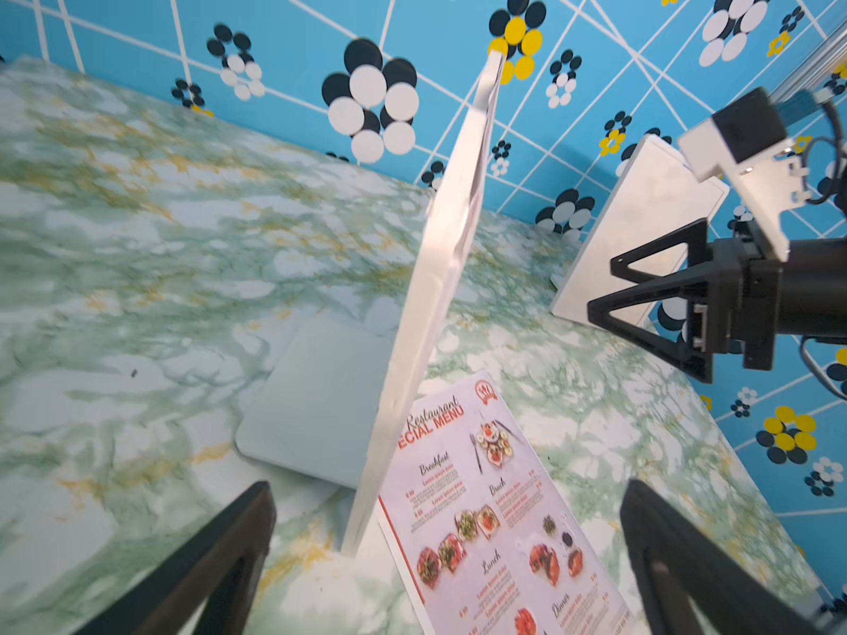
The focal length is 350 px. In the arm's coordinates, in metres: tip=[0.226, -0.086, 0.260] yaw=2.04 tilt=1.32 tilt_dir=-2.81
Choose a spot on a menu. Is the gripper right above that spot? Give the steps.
Menu: pixel (499, 565)
Where the gripper would land: (269, 622)
Gap right in the picture ≈ 0.199 m
Gap up in the picture ≈ 0.049 m
Picture right, in the arm's axes = (cos(yaw), sin(yaw)) = (cos(2.04), sin(2.04)) = (-0.452, 0.892)
Picture up, in the arm's axes = (-sin(yaw), cos(yaw)) = (-0.892, -0.452)
Move = gap right * picture right + gap up * picture up = 0.199 * (-0.452, 0.892) + 0.049 * (-0.892, -0.452) = (-0.134, 0.155) m
New position = tip + move = (0.226, -0.086) + (-0.134, 0.155) = (0.092, 0.069) m
Length of the move = sqrt((-0.134)^2 + 0.155^2) = 0.205 m
Lined up (within 0.02 m)? 0.205 >= 0.02, so no
